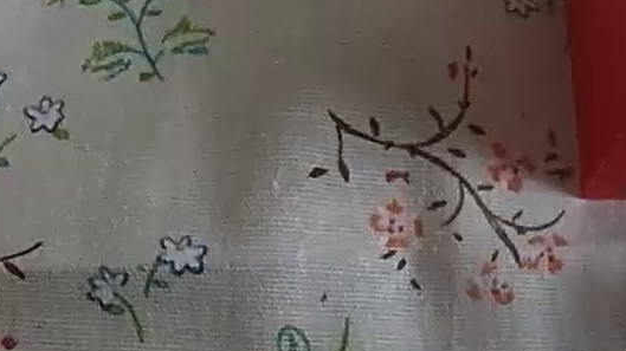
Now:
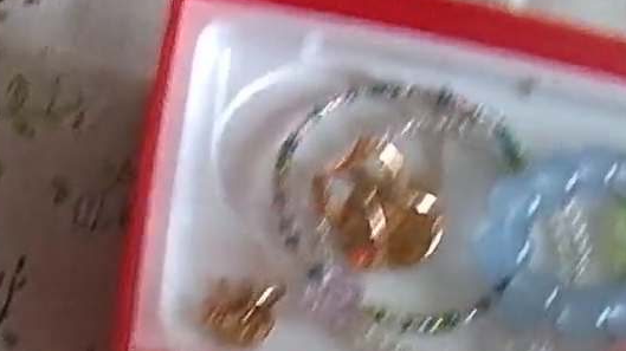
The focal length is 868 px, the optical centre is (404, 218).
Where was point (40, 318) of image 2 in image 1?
[498, 105]
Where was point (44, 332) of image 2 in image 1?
[504, 119]
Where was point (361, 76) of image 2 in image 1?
out of view
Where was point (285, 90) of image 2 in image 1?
out of view
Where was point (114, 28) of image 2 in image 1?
out of view
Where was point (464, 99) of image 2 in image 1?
out of view
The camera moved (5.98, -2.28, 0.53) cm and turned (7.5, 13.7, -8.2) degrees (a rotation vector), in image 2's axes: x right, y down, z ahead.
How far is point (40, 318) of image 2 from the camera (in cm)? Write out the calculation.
Same point in image 1: (498, 105)
Lens distortion: too large to triangulate
Depth by eye ≈ 18.2 cm
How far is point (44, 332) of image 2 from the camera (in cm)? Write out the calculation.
Same point in image 1: (504, 119)
Lens distortion: too large to triangulate
Depth by eye ≈ 18.1 cm
